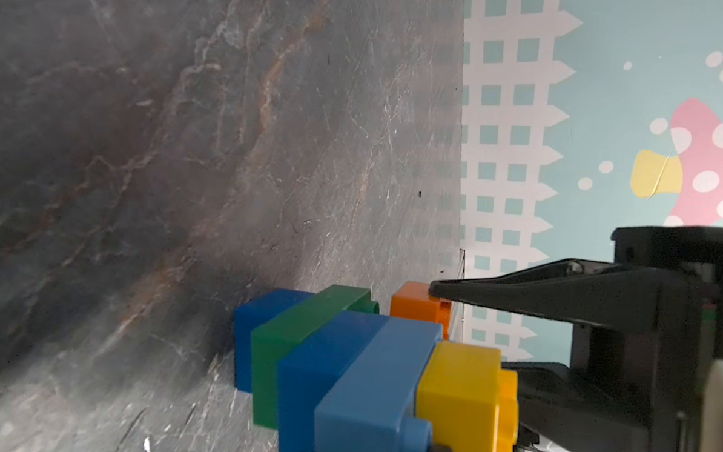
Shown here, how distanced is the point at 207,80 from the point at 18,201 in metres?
0.066

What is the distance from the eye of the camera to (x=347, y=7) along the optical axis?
22.7 cm

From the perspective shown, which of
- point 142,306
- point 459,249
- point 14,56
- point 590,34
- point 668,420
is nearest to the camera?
point 14,56

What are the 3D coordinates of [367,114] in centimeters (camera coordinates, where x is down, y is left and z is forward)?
(-6.7, -0.5, 26.7)

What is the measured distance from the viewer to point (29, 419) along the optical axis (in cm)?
8.9

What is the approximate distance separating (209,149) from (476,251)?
71.5 cm

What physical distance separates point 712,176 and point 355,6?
0.628 m

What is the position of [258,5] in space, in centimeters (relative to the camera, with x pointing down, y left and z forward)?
(-7.6, 3.8, 15.5)

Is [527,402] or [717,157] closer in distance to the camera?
[527,402]

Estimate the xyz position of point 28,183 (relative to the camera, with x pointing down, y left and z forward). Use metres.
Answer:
(-0.008, 0.070, 0.087)

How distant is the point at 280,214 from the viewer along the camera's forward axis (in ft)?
0.583

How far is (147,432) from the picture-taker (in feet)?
0.387

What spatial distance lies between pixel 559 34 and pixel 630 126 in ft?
0.539

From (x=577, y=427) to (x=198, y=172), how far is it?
0.519 ft

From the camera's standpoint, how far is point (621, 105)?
0.597 m

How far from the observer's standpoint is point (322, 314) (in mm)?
148

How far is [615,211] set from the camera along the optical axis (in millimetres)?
663

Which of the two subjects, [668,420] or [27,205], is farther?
[668,420]

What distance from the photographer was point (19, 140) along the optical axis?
0.280 feet

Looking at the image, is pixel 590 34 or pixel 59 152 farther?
pixel 590 34

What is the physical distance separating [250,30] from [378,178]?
0.157 metres

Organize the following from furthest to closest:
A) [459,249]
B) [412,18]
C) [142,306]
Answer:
[459,249], [412,18], [142,306]

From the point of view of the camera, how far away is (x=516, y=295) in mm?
159
